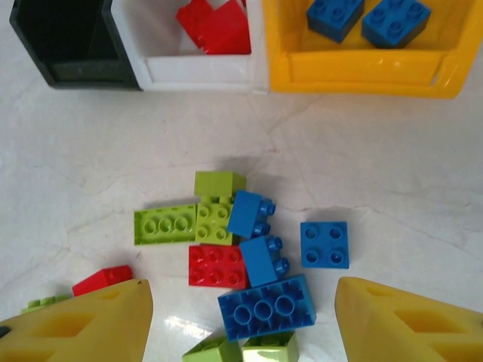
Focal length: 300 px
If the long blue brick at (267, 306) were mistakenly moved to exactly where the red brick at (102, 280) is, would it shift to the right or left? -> left
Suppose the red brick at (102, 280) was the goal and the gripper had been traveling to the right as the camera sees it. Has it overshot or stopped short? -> overshot
